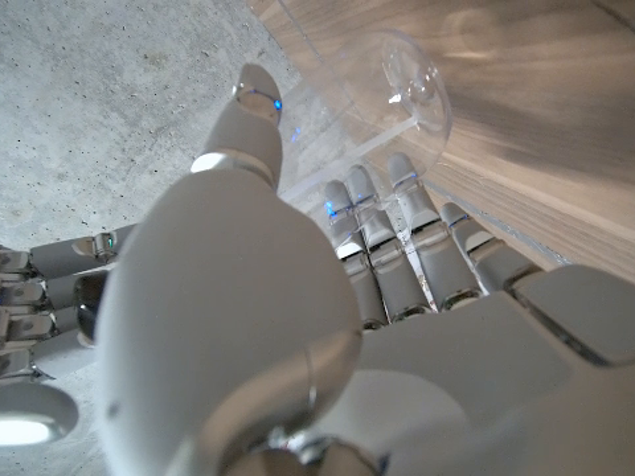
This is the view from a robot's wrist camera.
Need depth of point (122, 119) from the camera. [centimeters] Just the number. 58.6
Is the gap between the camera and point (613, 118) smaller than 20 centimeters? Yes.
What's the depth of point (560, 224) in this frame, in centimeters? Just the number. 19.1
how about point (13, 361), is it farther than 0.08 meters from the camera Yes.
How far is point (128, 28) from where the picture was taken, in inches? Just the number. 21.1
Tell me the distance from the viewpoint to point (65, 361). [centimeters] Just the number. 17.6
